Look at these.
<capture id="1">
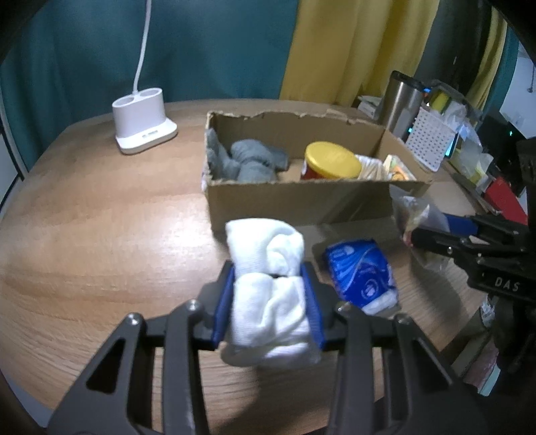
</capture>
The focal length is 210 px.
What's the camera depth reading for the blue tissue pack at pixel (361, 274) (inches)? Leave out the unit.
6.2

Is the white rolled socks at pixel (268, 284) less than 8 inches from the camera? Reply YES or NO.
YES

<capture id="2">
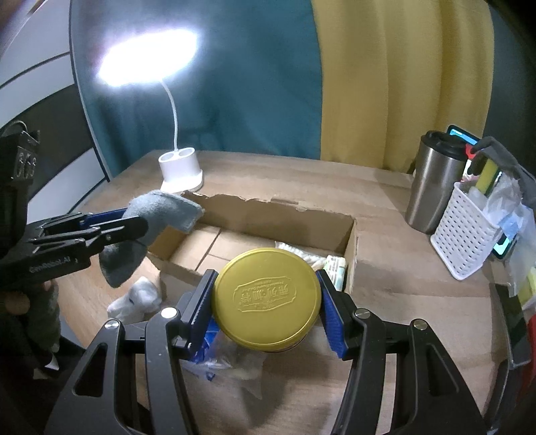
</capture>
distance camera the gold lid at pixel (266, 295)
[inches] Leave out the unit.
3.9

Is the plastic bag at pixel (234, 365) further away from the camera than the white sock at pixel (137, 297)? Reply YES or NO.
NO

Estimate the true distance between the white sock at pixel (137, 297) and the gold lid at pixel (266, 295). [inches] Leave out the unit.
8.2

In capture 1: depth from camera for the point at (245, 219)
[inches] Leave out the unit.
4.9

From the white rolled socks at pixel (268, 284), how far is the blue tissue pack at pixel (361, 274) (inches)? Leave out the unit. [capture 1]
4.0

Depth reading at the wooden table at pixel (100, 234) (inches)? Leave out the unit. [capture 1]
6.5

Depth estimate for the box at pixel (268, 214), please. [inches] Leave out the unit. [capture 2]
11.1

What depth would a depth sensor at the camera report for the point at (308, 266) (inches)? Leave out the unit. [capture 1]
4.4

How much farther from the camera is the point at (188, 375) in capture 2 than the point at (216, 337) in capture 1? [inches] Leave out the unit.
4.2

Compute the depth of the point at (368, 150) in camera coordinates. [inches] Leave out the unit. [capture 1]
11.3

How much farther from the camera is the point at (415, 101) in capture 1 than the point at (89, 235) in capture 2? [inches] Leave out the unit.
7.4

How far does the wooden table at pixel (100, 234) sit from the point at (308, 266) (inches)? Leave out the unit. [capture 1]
8.1

